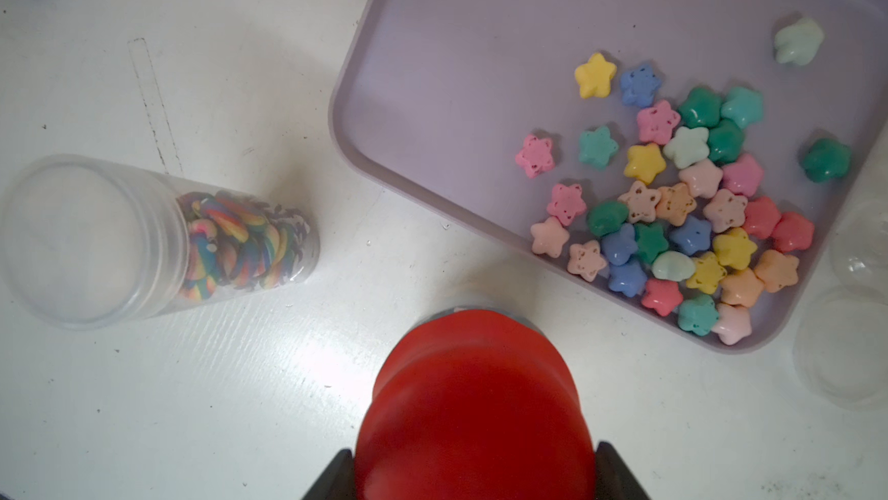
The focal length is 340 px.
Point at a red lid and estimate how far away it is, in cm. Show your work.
Pixel: (468, 378)
Edges: (356, 447), (592, 447)
Apparent size = 592 − 356 = 236 px
Actual size ≈ 6.3 cm
Distance from the camera = focal length × actual size ÷ apparent size = 340 × 6.3 ÷ 236 = 9.1 cm
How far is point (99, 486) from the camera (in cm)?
24.9
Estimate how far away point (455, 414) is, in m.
0.088
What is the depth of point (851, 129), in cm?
21.2
